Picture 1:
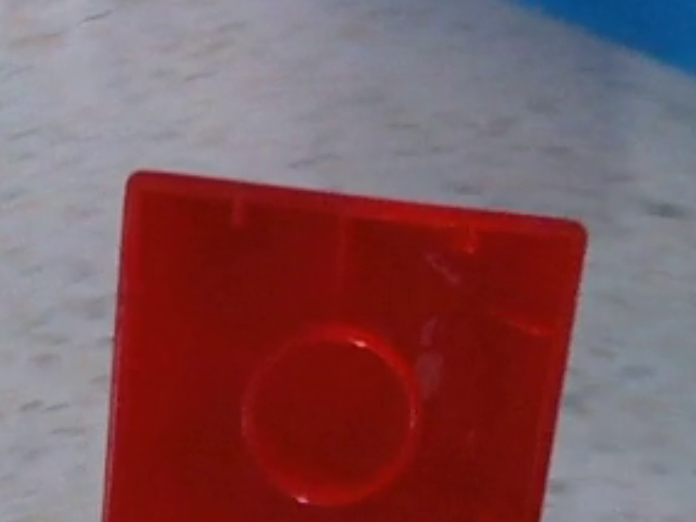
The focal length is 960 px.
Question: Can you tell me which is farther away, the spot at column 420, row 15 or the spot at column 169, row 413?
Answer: the spot at column 420, row 15

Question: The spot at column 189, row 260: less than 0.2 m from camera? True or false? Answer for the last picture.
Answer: true

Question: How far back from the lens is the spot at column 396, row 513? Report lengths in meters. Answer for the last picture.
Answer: 0.066 m

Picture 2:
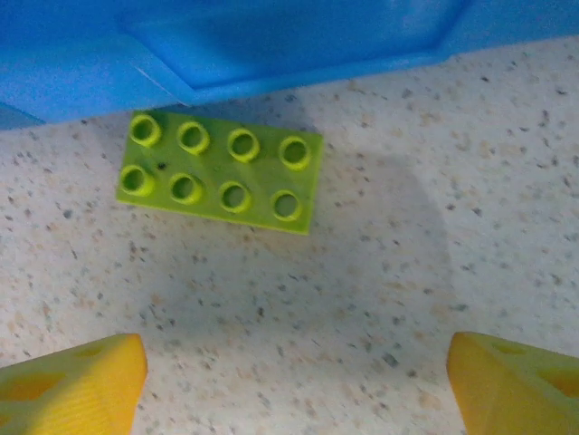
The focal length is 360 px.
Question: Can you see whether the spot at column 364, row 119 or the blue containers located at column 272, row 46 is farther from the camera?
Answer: the spot at column 364, row 119

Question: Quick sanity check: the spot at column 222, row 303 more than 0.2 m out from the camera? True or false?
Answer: false

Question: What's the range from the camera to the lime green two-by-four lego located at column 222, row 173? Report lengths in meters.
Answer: 0.111 m

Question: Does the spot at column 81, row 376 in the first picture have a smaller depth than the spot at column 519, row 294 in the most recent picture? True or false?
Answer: false

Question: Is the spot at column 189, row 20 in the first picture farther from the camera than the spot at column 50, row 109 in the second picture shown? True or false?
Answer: true

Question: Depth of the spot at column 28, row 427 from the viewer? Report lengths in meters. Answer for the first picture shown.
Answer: 0.197 m

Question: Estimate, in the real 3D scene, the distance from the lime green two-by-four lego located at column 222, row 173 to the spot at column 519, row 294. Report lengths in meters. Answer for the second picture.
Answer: 0.101 m

